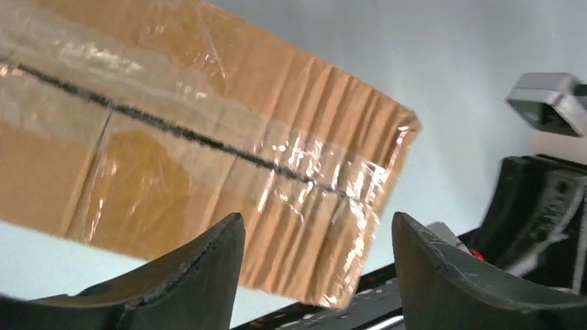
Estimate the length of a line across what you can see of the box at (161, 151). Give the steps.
True size ≈ 13.3 cm
Edge pixels: (134, 255), (202, 1)
Size in pixels = sqrt((202 - 134)^2 + (255 - 1)^2) = 263 px
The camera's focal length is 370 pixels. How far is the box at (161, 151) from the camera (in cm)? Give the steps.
Depth = focal length * true size / size in pixels = 370 * 13.3 / 263 = 18.7 cm
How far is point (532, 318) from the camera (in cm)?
5.0
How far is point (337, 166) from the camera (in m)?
0.217
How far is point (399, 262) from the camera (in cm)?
13.5
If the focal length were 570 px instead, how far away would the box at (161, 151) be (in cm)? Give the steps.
Depth = focal length * true size / size in pixels = 570 * 13.3 / 263 = 28.8 cm
